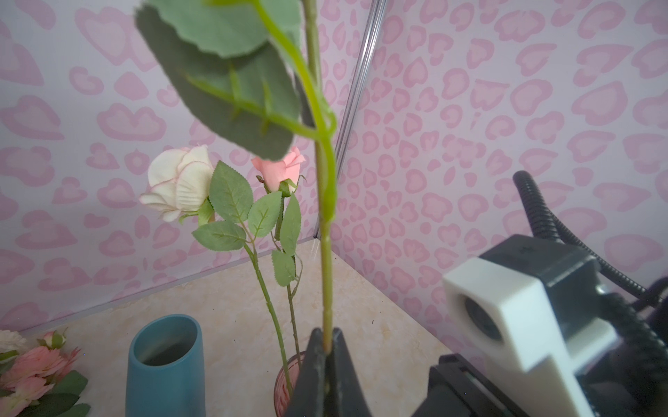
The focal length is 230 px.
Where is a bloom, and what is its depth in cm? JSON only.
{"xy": [182, 168], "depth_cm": 22.6}
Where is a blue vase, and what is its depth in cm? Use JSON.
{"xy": [179, 397], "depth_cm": 27.6}
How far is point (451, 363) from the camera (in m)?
0.15
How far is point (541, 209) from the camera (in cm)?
12.7
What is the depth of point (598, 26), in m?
0.45
